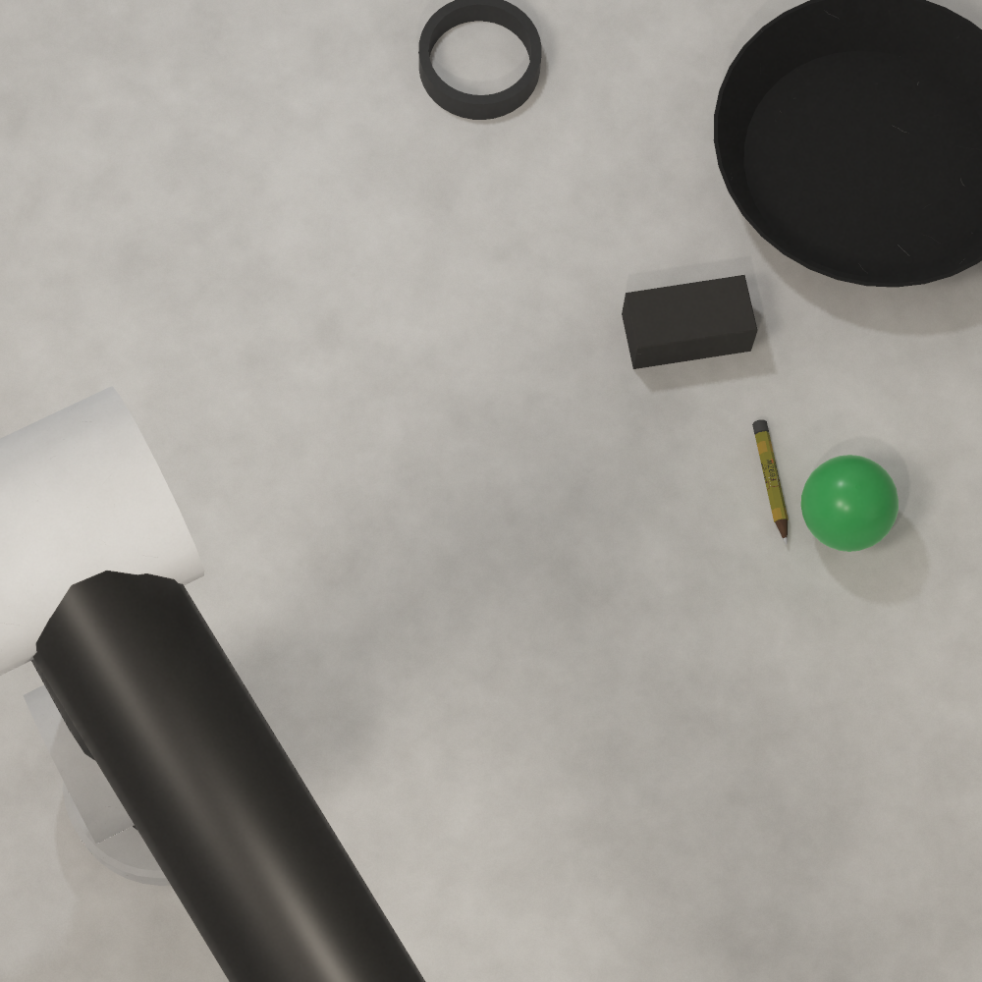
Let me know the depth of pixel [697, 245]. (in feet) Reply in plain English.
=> Roughly 5.9 feet from the viewpoint.
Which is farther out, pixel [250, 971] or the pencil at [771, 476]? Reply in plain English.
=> I'd go with the pencil at [771, 476].
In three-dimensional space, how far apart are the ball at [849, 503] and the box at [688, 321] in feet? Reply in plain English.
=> approx 0.6 feet
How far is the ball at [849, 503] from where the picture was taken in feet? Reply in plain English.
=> I'd estimate 5.5 feet.
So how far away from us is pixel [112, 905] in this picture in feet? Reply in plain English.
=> 5.4 feet or so.
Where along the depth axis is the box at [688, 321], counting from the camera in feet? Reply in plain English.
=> 5.7 feet or so.
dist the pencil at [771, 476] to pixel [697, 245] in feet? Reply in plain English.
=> Roughly 0.6 feet in a straight line.
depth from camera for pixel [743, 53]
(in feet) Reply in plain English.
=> I'd say 5.9 feet.
